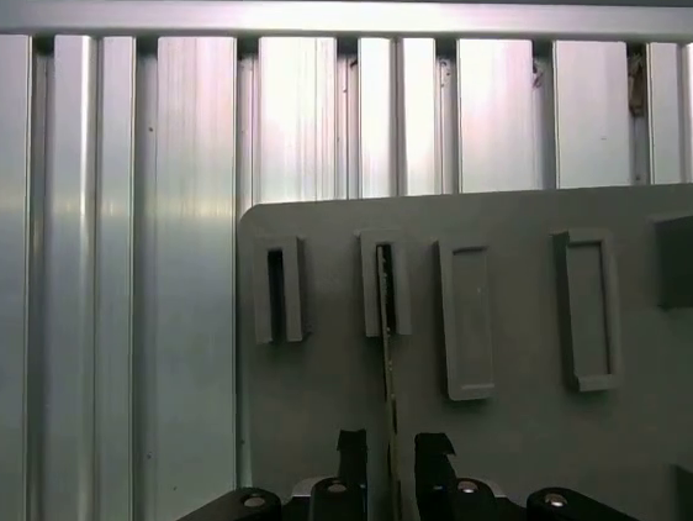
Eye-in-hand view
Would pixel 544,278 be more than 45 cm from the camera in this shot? no
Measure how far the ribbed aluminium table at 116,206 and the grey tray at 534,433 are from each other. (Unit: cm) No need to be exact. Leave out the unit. 18
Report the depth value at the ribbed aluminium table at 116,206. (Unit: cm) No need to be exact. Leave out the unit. 19
